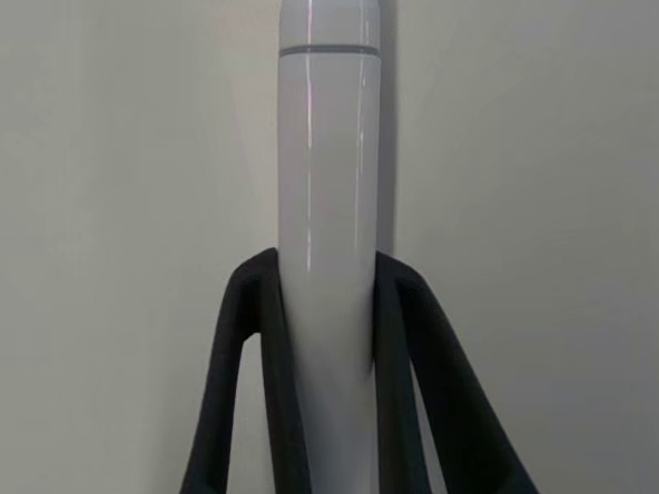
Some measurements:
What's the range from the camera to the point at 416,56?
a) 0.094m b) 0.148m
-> b
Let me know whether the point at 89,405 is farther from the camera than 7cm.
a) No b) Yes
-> b
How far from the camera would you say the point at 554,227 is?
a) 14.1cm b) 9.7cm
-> a
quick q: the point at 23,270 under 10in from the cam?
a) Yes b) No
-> a
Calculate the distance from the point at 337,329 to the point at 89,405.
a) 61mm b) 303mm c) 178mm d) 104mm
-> a
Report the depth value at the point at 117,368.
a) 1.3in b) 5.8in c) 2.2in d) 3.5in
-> b
